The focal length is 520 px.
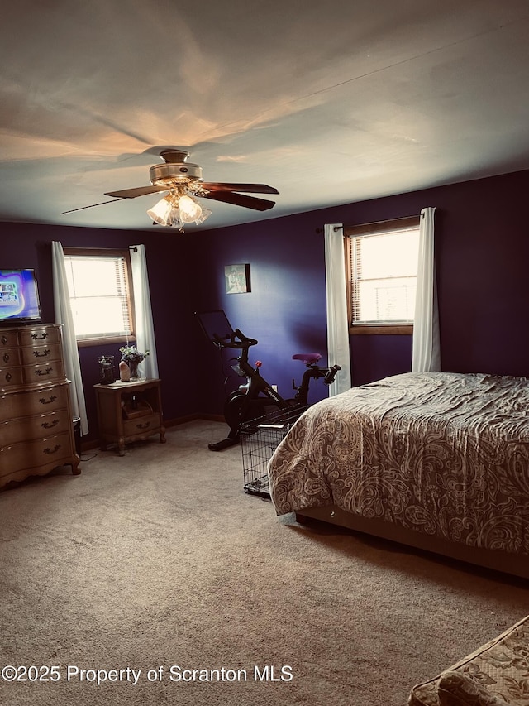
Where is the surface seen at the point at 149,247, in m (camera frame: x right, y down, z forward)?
(-1.38, -1.27, 6.23)

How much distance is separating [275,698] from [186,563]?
118 centimetres

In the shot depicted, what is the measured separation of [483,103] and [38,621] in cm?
333

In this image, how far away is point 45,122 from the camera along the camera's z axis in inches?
93.1

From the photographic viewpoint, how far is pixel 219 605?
8.57 feet

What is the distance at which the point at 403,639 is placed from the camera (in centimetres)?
228

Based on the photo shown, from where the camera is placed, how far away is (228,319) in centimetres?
634

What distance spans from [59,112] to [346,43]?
1.26 meters

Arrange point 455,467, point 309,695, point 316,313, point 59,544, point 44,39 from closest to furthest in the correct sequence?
point 44,39 < point 309,695 < point 455,467 < point 59,544 < point 316,313

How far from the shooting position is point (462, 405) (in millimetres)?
3188

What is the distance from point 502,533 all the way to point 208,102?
2.46 metres

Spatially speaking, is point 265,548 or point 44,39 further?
point 265,548

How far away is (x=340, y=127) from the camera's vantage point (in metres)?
2.75

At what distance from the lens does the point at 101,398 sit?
5508 mm

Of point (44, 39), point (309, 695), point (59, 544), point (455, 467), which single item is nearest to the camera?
point (44, 39)

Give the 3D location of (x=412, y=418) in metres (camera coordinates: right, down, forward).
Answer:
(0.85, 0.38, 2.99)

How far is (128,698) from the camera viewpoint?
2037 mm

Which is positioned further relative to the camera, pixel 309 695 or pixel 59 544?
pixel 59 544

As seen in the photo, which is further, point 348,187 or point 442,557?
point 348,187

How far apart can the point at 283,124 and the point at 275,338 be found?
11.3 ft

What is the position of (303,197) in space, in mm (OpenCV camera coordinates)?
(353, -1398, 4676)

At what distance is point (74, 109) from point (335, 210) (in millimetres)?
3400

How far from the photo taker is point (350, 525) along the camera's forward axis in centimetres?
327
